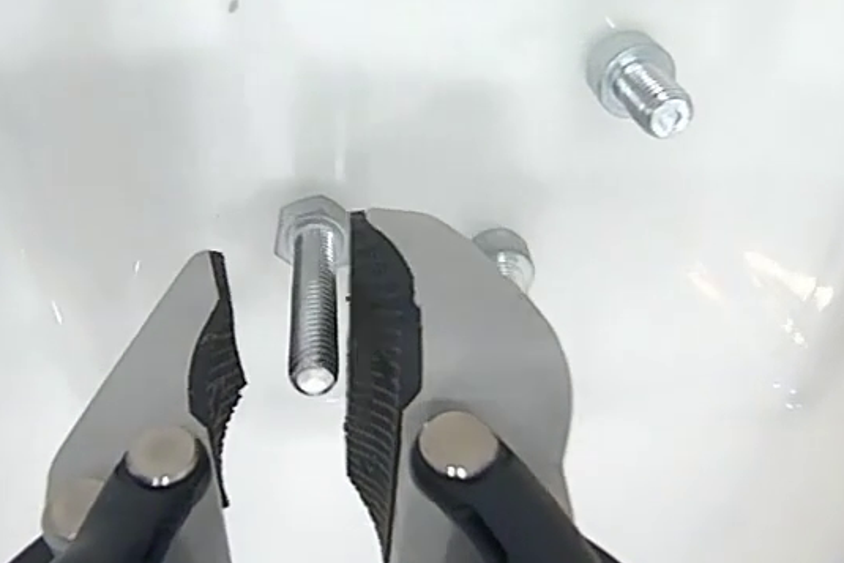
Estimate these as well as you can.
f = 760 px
in camera coordinates (x right, y up, z backward), what is the position of the bolt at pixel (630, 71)? use mm.
Answer: (44, 32, -118)
